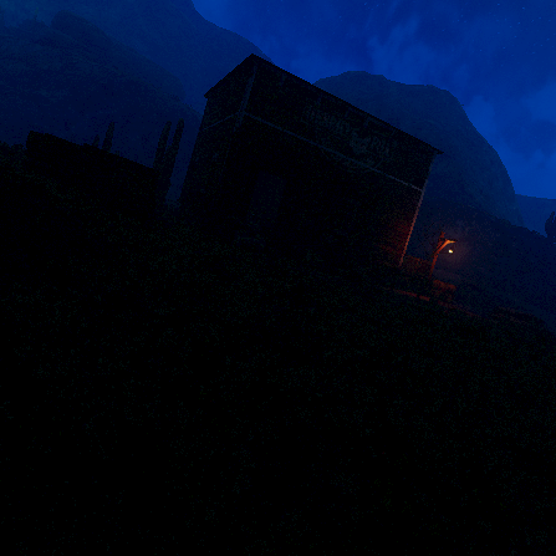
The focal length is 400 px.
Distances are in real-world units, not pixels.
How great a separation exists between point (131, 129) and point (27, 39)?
21975 mm

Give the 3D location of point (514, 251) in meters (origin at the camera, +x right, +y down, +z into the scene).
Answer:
(19.91, -2.27, 32.29)

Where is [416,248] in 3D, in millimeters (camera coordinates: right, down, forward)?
(12201, -2708, 34189)

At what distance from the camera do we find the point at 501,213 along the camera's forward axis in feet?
157

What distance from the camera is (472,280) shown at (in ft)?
90.7

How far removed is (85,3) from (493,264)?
272ft

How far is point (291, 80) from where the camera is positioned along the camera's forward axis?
15.7 meters

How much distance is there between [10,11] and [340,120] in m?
74.4

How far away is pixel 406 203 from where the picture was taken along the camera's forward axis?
19.3m

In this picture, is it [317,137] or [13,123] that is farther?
[13,123]

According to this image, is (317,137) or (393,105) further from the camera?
(393,105)

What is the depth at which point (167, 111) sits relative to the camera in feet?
143

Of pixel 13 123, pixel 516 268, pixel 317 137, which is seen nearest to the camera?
pixel 317 137

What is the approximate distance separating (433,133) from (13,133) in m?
45.8

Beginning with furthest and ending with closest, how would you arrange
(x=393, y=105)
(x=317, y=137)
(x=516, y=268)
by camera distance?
(x=393, y=105)
(x=516, y=268)
(x=317, y=137)

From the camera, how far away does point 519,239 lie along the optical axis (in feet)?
109

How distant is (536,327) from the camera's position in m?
18.0

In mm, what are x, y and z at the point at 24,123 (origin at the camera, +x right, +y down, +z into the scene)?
(-22939, -14155, 36703)

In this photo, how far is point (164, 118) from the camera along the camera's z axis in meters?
42.9

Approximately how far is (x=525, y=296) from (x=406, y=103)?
123 ft

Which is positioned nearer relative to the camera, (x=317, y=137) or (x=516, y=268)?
(x=317, y=137)

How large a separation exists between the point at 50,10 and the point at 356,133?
7492 centimetres

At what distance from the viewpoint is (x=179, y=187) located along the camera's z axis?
4013cm
